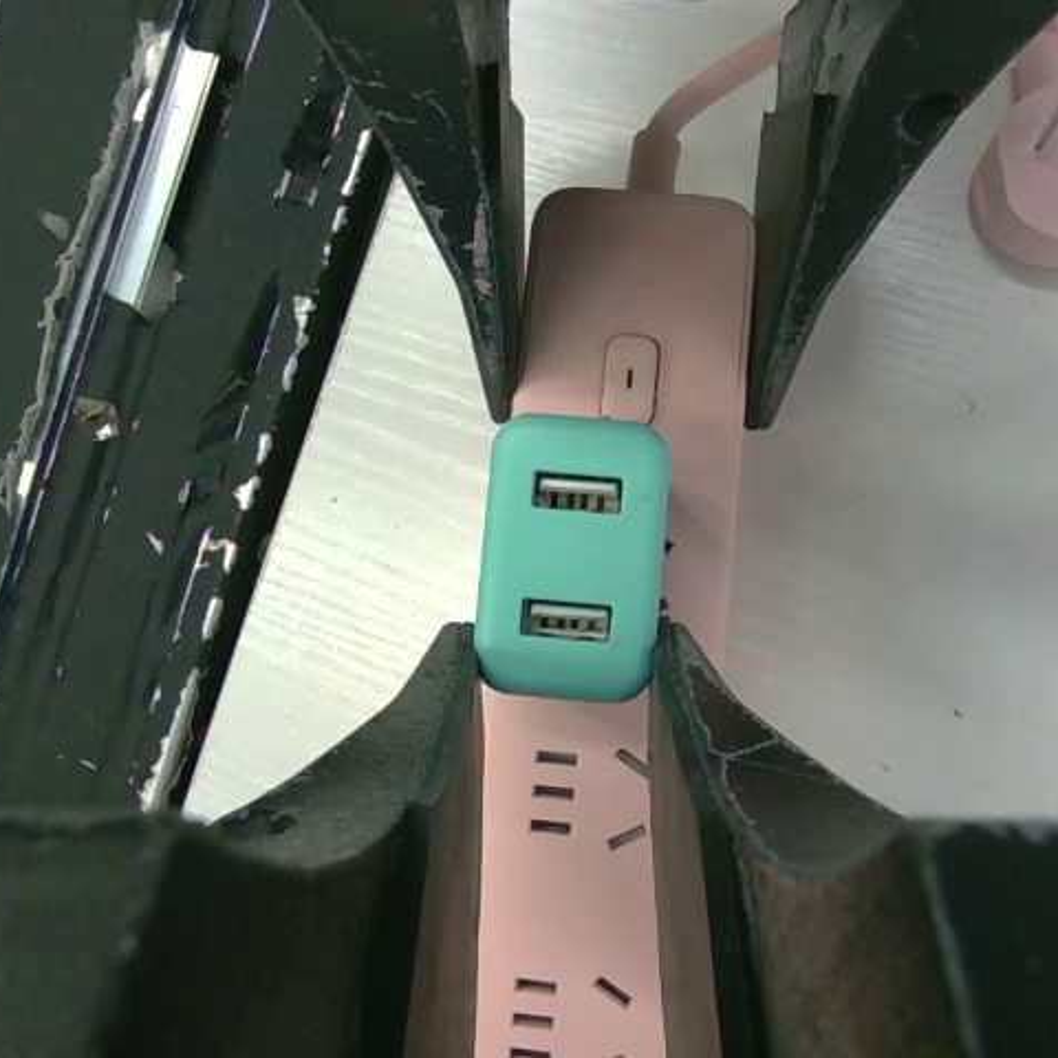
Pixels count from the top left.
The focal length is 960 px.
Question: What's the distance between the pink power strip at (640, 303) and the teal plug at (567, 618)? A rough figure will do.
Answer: 7cm

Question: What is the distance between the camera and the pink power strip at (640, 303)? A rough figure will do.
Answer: 18cm

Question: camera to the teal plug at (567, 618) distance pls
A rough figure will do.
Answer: 13cm

